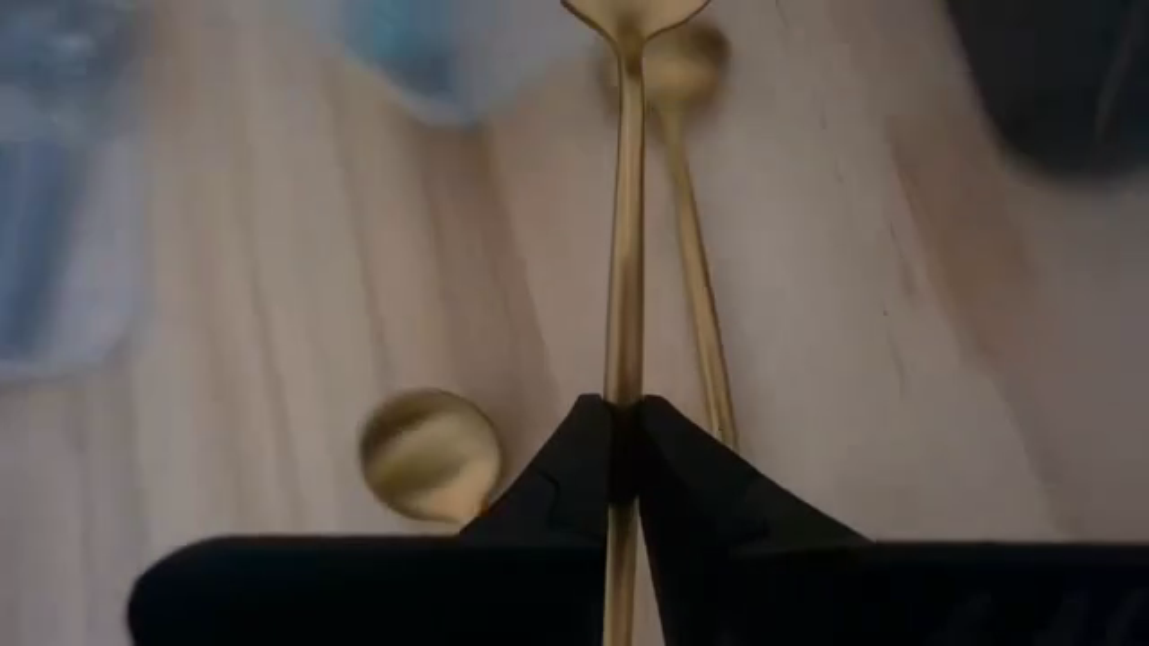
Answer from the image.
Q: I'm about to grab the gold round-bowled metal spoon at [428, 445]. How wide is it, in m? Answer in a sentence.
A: The gold round-bowled metal spoon at [428, 445] is approximately 0.039 m in width.
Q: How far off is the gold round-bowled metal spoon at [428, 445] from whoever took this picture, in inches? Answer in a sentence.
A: From the lens, the gold round-bowled metal spoon at [428, 445] is about 6.3 in away.
